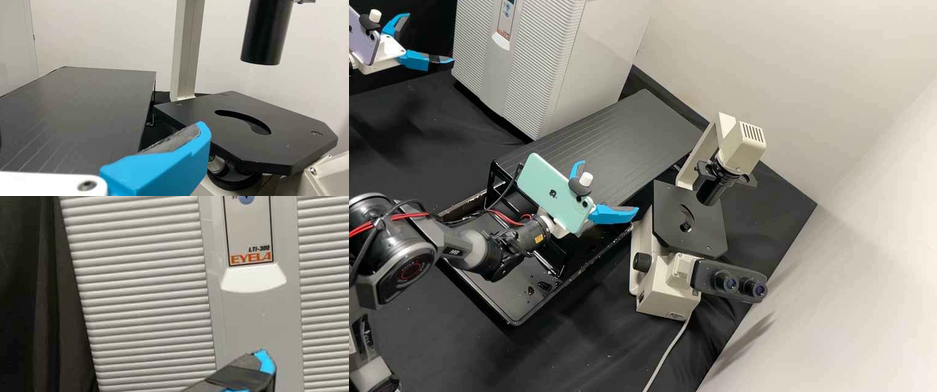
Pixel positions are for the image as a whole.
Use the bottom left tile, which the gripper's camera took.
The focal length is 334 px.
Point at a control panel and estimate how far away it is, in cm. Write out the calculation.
Location: (248, 231)
Edges: (224, 204), (269, 201)
Apparent span = √((269 - 224)² + (204 - 201)²) = 45 px
Real span ≈ 3.9 cm
Depth = focal length · real span / apparent span = 334 · 3.9 / 45 = 28.9 cm
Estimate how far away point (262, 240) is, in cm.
29.7
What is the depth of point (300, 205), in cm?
28.8
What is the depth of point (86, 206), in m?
0.295
